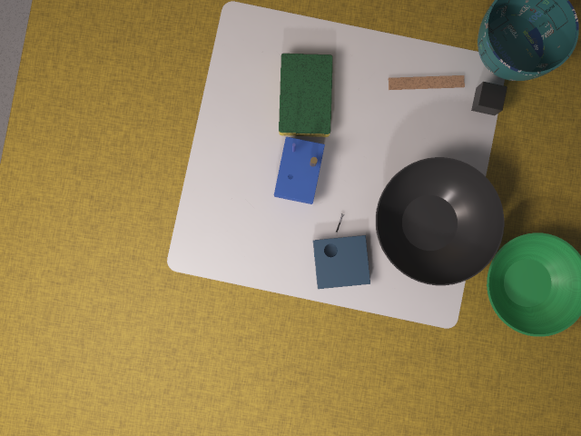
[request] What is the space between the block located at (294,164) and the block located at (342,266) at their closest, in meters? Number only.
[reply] 0.048
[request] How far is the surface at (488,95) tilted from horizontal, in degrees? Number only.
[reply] 0
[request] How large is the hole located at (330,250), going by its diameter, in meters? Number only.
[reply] 0.018
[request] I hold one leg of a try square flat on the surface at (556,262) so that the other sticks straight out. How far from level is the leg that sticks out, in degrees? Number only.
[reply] 46
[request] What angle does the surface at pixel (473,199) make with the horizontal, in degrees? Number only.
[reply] 45
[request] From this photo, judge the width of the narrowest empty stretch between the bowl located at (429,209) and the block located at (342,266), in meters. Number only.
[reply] 0.023
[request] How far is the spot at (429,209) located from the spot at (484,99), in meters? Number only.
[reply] 0.161
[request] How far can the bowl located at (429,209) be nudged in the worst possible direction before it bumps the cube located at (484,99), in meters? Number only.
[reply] 0.088
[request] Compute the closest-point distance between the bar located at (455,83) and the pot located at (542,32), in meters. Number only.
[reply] 0.029
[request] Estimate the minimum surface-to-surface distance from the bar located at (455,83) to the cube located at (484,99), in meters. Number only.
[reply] 0.016
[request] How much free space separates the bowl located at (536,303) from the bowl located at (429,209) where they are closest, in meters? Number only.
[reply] 0.009
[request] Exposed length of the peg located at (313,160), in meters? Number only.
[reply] 0.030
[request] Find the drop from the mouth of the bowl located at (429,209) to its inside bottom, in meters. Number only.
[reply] 0.055
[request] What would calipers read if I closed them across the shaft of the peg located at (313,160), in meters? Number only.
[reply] 0.009
